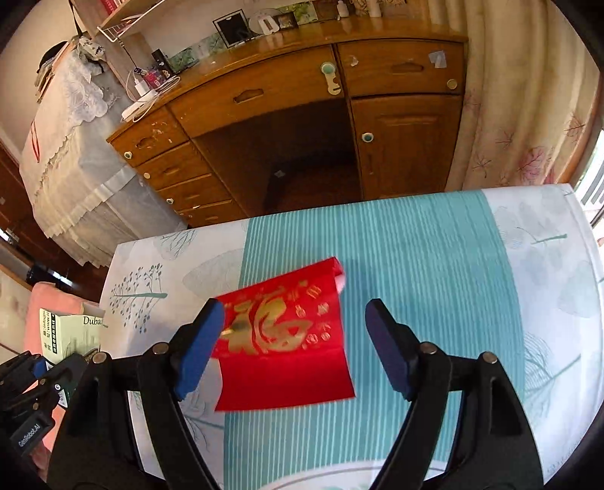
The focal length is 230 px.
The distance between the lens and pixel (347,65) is 43.3 cm.
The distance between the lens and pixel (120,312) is 21.5 cm.
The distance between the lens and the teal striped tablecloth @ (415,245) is 16.0 cm.
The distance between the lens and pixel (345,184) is 107.9 cm.
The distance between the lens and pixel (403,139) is 60.3 cm.
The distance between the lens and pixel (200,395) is 14.4 cm.
